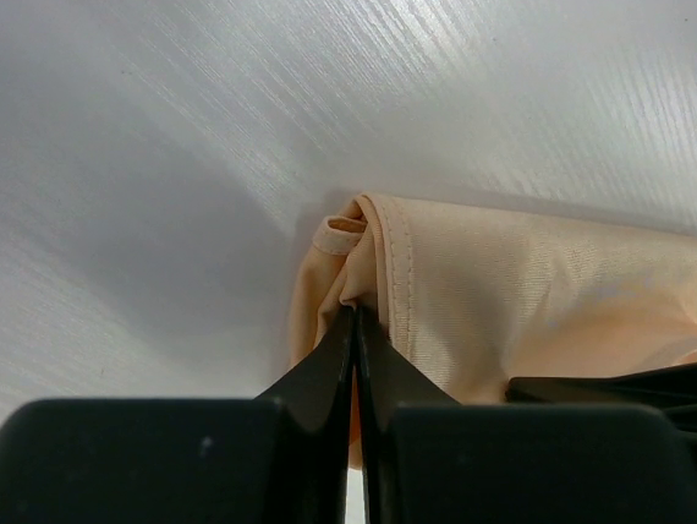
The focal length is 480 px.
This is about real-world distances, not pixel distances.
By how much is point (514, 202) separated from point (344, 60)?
0.077 metres

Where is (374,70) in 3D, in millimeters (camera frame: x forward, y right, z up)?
(127, 7, 51)

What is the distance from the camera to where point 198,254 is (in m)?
0.131

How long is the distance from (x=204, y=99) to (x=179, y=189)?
0.91 inches

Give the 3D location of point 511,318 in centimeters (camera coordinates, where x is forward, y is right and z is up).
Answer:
(15.6, 5.4, -1.9)

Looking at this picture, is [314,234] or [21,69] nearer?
[21,69]

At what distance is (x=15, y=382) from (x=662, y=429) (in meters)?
0.147

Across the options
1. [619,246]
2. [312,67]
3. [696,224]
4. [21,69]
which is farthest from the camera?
[696,224]

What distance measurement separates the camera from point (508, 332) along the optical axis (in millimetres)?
157

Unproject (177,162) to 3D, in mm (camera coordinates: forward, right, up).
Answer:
(120, -42, 25)

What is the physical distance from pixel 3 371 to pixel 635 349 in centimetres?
20.9

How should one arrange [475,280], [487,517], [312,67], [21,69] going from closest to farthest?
[487,517]
[21,69]
[312,67]
[475,280]

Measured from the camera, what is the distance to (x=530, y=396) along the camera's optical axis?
0.466ft

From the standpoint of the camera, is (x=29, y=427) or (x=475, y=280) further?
(x=475, y=280)

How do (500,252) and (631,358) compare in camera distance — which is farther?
(631,358)

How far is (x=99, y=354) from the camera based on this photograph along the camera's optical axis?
133 millimetres

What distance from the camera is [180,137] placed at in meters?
0.117

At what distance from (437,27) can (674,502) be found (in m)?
0.127

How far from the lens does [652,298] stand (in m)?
0.184

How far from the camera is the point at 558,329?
0.168 meters

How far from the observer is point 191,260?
131 millimetres

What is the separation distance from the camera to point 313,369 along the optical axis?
0.318 ft

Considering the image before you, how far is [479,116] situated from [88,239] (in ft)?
0.374
